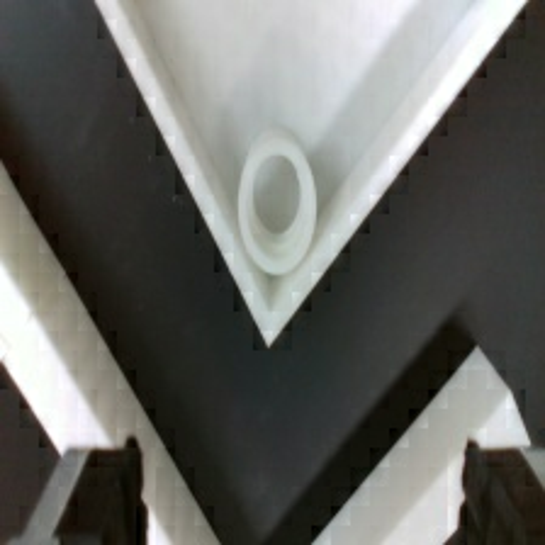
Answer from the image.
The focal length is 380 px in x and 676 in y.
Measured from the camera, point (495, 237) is 19.1 cm away.
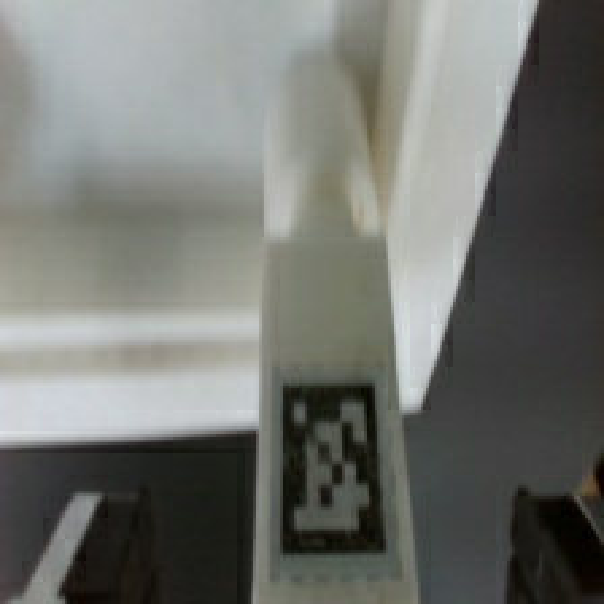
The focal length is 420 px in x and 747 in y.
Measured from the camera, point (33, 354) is 13.6 cm away.
